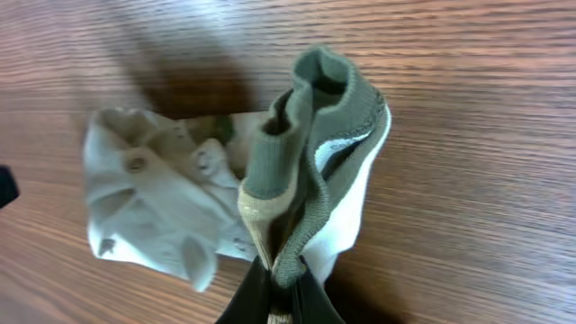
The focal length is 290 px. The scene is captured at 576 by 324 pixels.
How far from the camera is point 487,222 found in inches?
5.03

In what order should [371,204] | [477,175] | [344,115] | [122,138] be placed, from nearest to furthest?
1. [344,115]
2. [477,175]
3. [371,204]
4. [122,138]

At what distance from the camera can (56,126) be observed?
230mm

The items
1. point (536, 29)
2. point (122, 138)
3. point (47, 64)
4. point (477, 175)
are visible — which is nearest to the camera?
point (536, 29)

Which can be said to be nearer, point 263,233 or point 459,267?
point 263,233

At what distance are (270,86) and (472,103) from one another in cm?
9.0

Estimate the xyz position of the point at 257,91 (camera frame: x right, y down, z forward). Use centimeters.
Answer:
(-1.4, -3.6, 15.2)

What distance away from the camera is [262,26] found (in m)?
0.141

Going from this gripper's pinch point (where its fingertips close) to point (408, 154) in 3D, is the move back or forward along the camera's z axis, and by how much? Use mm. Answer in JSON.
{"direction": "forward", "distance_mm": 38}

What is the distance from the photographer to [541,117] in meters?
0.109

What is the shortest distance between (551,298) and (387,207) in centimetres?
7.8

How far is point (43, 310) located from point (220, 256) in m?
0.312

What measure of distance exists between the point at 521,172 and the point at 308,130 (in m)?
0.099

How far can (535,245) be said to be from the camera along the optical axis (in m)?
0.123

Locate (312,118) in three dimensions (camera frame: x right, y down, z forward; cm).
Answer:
(0.7, -1.1, 7.7)

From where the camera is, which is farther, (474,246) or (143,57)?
(143,57)

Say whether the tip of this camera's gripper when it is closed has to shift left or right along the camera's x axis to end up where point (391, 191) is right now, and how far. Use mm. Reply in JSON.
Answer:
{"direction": "right", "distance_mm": 51}

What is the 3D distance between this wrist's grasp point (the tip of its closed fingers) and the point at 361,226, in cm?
7.0

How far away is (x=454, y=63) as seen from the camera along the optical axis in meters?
0.115

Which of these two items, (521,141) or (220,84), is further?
(220,84)

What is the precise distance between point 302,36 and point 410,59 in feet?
0.160

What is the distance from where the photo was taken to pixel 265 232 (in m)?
0.081

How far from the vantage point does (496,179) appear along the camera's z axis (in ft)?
0.398

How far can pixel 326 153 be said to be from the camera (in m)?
0.080

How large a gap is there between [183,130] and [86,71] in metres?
0.096

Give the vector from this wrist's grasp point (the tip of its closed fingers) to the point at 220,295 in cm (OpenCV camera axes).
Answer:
(-4.7, 6.3, 11.8)

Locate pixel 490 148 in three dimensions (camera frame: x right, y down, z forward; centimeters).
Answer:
(8.5, -0.5, 11.9)
